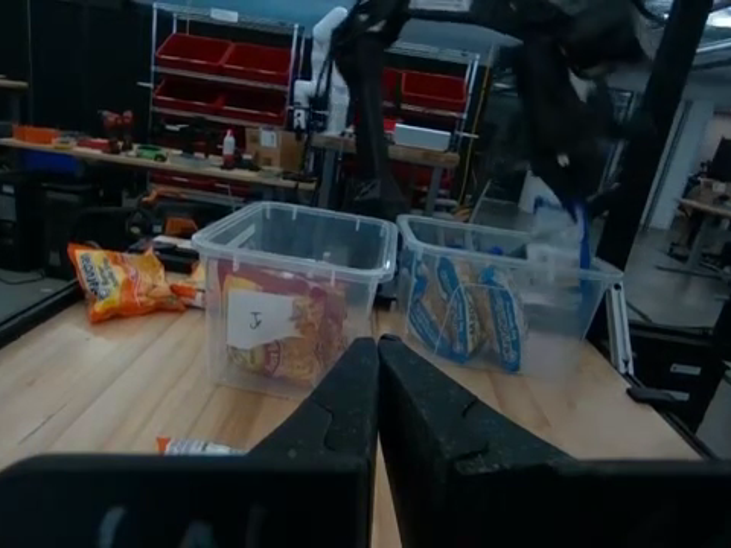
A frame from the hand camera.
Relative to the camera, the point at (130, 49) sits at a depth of 390.2 cm.
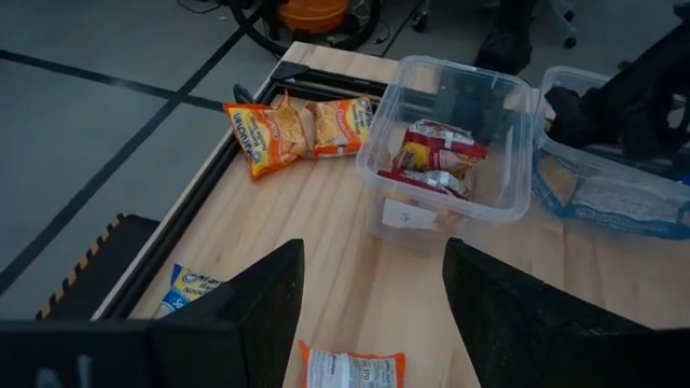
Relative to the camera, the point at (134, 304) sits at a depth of 42.9 cm.
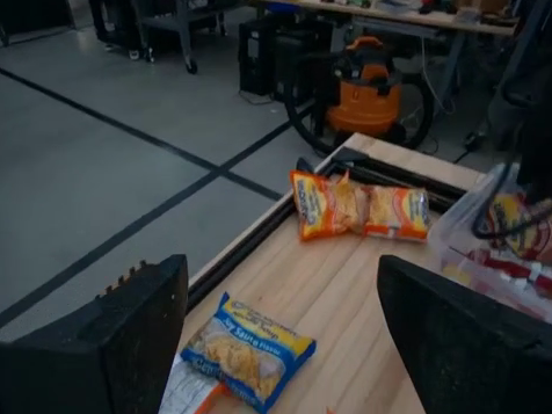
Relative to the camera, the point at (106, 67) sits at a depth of 366.8 cm.
